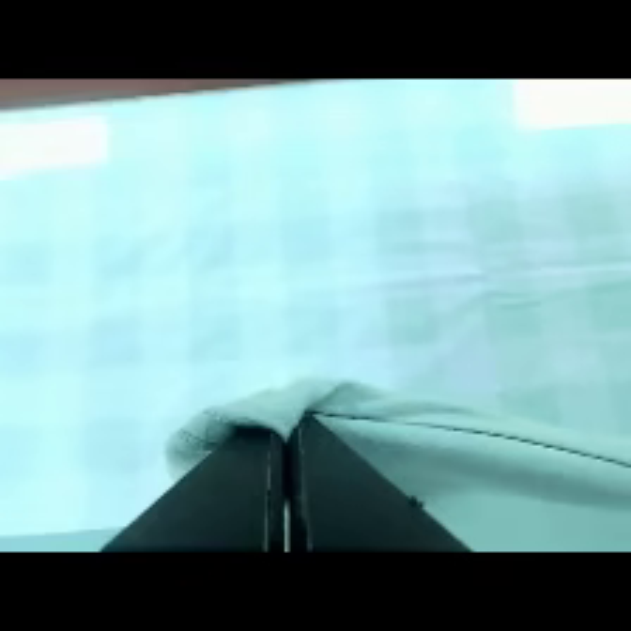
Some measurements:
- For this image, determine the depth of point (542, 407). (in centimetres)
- 50 centimetres
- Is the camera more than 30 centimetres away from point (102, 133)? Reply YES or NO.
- YES
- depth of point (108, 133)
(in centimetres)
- 60 centimetres
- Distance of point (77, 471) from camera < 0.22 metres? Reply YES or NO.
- NO
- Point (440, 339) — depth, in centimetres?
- 53 centimetres
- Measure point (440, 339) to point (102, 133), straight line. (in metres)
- 0.34 metres
